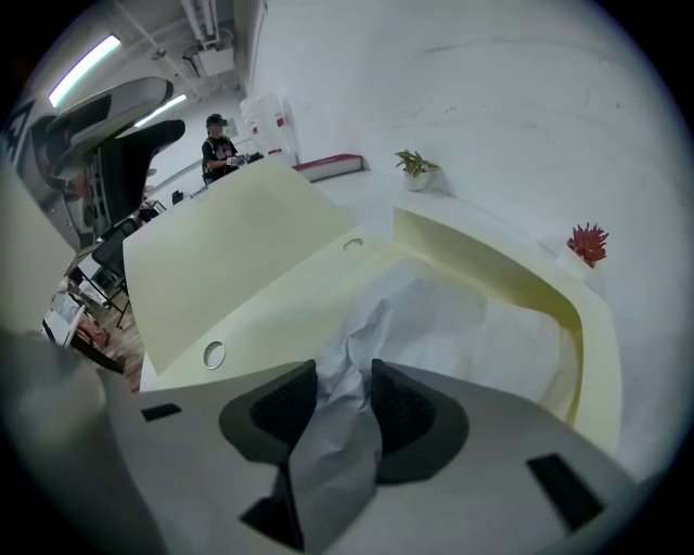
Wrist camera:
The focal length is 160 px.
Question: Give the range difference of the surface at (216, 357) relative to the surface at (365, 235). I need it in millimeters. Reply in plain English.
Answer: Roughly -95 mm.

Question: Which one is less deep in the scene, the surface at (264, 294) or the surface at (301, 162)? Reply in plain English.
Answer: The surface at (264, 294), by the look of it.

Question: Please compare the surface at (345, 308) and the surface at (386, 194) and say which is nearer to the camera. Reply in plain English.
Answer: Pretty sure it's the surface at (345, 308).

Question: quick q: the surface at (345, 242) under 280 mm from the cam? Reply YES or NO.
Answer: YES

